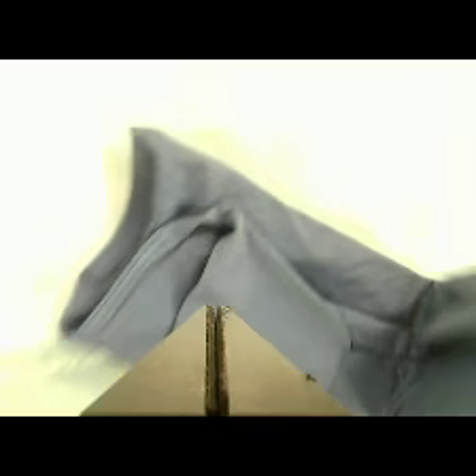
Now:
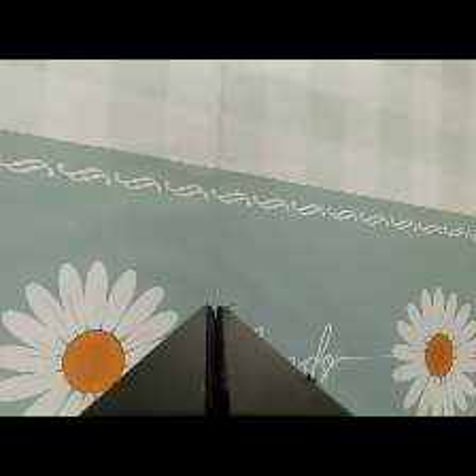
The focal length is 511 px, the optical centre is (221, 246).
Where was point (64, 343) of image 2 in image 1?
out of view
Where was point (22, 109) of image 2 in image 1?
out of view
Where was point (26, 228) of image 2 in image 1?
out of view
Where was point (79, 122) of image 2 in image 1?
out of view
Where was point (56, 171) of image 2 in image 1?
out of view
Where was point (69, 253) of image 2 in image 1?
out of view
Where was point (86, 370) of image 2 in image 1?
out of view
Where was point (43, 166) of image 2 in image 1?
out of view
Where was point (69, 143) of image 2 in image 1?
out of view
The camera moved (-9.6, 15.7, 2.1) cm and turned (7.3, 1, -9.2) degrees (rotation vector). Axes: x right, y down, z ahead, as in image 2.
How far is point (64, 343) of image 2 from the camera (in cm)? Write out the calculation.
In image 1: out of view, so can't triangulate
Estimated depth ≈ 30.2 cm
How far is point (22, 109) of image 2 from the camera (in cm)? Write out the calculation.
In image 1: out of view, so can't triangulate
Estimated depth ≈ 29.9 cm
